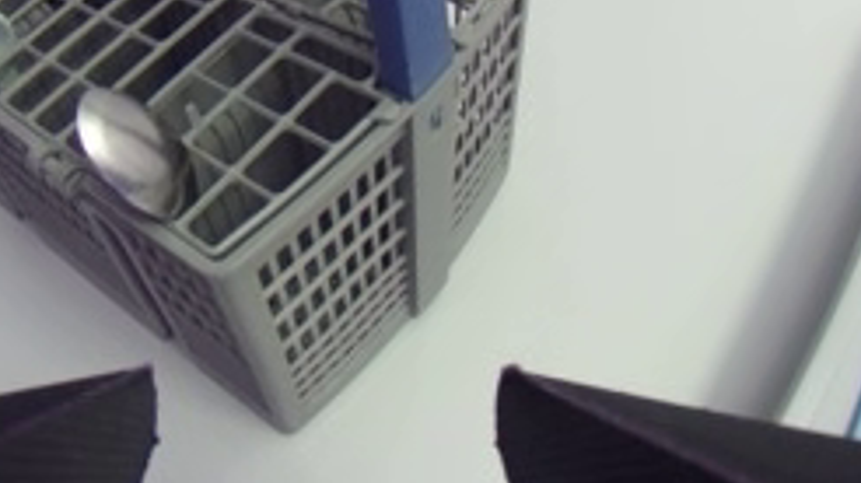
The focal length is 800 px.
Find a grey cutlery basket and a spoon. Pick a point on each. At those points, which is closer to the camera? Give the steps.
Grey cutlery basket: at (239, 26), depth ≈ 21.9 cm
Spoon: at (131, 148), depth ≈ 18.6 cm
Comparison: 18.6 < 21.9
Closer to the camera: spoon
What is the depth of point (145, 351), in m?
0.29
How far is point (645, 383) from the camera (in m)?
0.27
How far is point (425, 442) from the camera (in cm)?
26.2
